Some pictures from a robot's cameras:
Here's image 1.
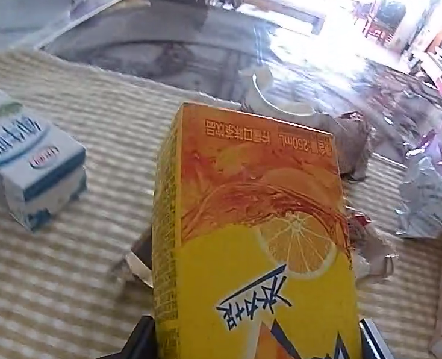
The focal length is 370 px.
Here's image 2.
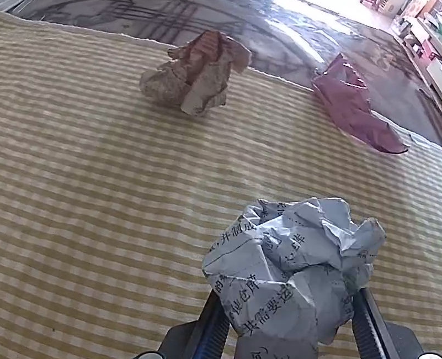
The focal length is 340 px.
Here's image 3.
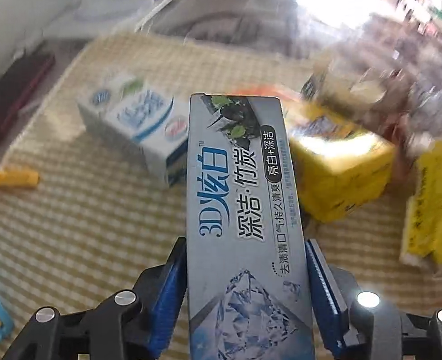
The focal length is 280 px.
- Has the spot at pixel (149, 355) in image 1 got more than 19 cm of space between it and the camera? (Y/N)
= N
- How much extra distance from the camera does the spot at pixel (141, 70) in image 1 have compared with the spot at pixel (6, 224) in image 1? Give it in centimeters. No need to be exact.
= 19
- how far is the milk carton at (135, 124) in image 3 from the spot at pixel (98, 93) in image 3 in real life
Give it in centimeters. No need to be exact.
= 5
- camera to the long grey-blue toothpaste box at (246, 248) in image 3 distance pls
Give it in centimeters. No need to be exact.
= 11
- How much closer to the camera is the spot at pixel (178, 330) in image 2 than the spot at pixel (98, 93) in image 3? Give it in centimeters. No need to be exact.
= 12
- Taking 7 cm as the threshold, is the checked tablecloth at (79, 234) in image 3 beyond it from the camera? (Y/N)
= Y
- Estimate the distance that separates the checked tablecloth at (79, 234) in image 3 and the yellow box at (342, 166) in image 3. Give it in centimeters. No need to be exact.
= 18
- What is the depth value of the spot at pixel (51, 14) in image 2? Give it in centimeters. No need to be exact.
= 38
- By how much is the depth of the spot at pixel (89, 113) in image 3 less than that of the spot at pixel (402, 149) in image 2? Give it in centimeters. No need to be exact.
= 10
